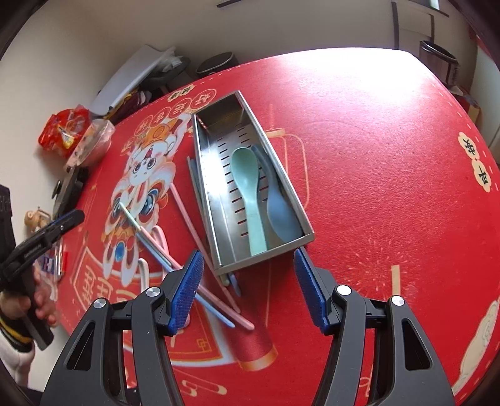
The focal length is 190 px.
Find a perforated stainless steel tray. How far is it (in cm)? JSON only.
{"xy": [226, 126], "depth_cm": 32.1}
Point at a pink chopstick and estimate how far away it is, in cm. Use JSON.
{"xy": [172, 186], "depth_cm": 29.5}
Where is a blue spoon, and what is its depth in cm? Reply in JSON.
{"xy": [283, 220], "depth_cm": 18.6}
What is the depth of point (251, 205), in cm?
23.3
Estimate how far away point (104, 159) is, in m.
0.52
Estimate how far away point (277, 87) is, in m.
0.33
